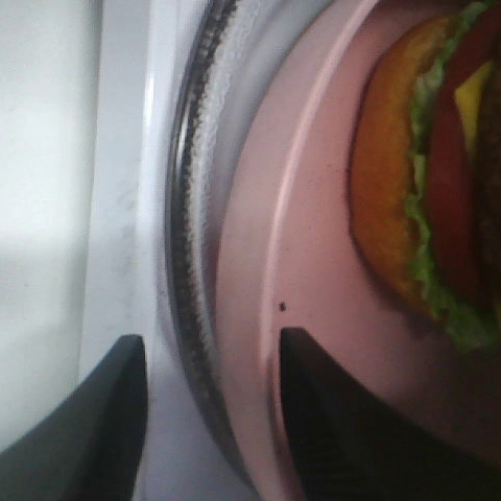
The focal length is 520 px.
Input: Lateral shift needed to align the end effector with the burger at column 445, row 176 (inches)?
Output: right 2.5 inches
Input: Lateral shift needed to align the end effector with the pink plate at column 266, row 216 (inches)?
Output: right 0.5 inches
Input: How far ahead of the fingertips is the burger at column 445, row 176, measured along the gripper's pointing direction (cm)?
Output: 3.2 centimetres
